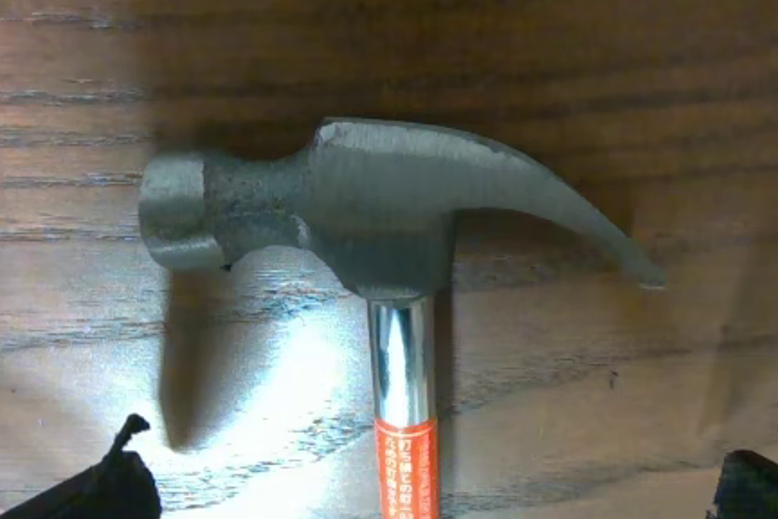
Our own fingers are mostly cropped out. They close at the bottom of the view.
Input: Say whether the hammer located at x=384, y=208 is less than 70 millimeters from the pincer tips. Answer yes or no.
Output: Yes
